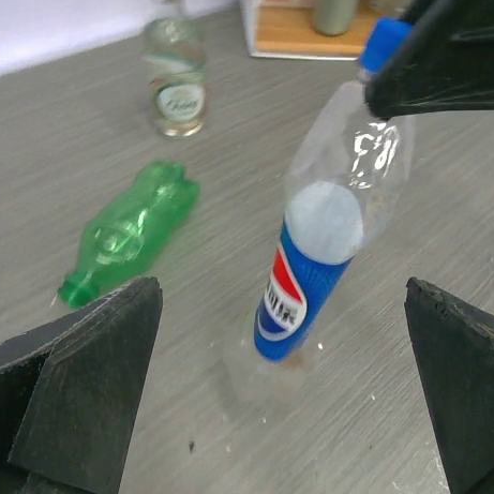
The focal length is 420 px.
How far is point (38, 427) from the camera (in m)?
0.077
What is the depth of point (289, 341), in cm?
22.4
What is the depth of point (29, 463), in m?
0.074
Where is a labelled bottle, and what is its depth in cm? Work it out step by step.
Pixel: (174, 39)
Edges: (144, 59), (205, 57)
Apparent size = √((205 - 144)² + (59 - 57)²) = 61 px
Physical size ≈ 6.1 cm
Depth = focal length × physical size / apparent size = 420 × 6.1 / 61 = 42.0 cm
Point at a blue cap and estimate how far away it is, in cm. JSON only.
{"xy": [390, 32], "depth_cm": 15.7}
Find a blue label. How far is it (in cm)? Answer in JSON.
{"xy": [302, 282], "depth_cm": 19.7}
